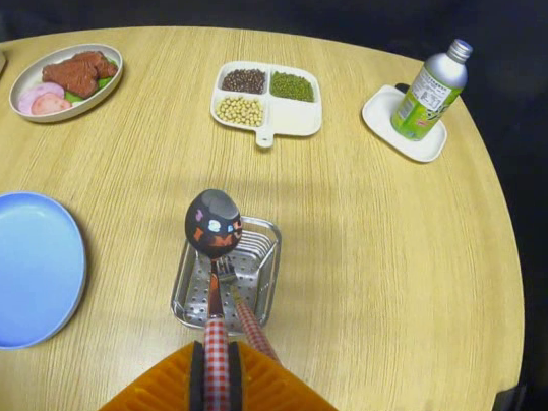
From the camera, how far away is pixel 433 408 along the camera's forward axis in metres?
0.276

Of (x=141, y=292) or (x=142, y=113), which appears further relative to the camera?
(x=142, y=113)

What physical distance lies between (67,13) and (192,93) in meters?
0.487

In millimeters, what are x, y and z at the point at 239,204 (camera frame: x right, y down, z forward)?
(-39, -1, 375)

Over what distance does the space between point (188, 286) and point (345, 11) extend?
2.112 ft

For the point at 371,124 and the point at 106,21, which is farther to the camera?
the point at 106,21

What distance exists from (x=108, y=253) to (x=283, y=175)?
0.749 ft

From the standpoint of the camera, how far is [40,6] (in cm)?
50.6

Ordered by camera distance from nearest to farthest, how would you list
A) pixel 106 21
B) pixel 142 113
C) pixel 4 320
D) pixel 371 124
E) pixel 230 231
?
pixel 230 231 → pixel 4 320 → pixel 142 113 → pixel 371 124 → pixel 106 21

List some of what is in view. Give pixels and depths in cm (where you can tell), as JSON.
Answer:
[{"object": "white coaster", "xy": [415, 149], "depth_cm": 44.9}, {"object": "fork", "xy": [253, 325]}, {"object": "round wooden table", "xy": [390, 269], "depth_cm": 36.2}, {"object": "spoon", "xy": [212, 224], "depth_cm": 20.1}, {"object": "wire cutlery holder", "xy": [263, 279]}, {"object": "blue plate", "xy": [14, 267], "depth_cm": 28.6}]

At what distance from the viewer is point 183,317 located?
27.7 cm

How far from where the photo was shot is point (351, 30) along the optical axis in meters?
0.602

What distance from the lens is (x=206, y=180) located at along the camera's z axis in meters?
0.385

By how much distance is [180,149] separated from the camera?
0.403 meters

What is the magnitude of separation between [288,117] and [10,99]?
1.397 feet

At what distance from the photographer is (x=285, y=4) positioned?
0.555 meters

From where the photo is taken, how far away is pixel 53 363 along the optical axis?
248 millimetres

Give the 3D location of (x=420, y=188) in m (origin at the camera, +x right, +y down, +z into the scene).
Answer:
(0.201, -0.026, 0.425)
